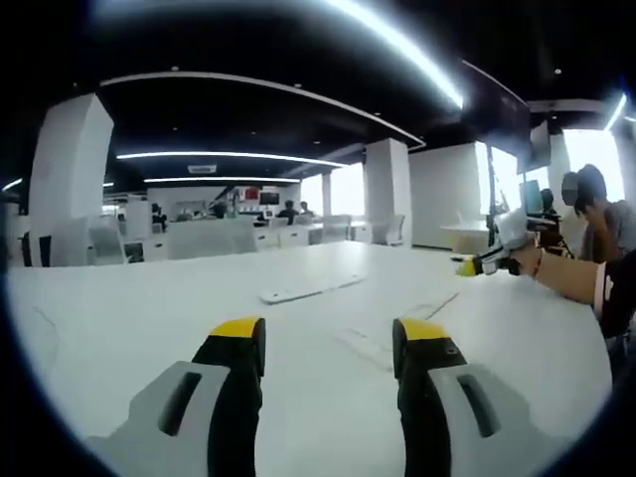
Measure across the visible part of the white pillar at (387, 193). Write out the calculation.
Actual span ≈ 106.7 cm
Endpoints: (365, 195), (409, 192)
Span in pixels = √((409 - 365)² + (195 - 192)²) = 44 px
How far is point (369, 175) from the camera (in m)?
4.99
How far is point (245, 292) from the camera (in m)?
0.47
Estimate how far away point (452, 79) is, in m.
2.09
